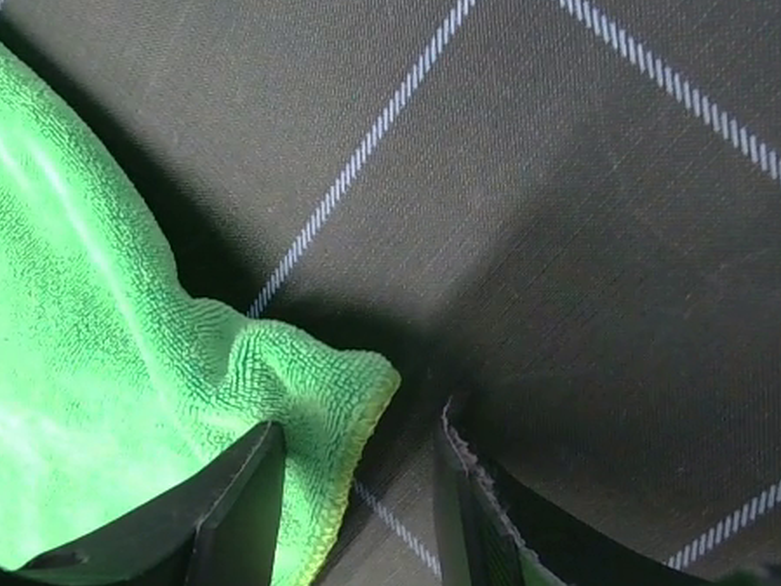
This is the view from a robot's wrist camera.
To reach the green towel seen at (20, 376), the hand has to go left.
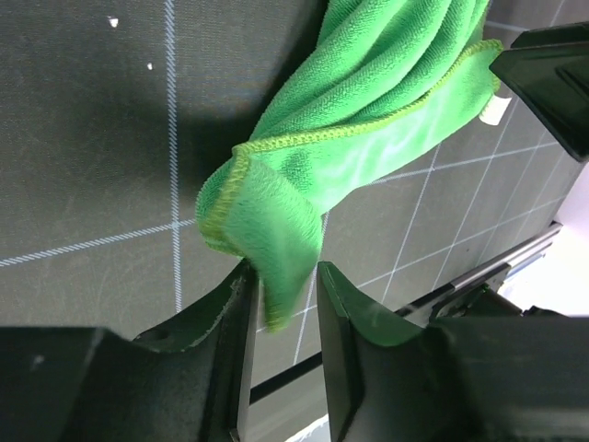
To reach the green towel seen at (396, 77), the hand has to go right.
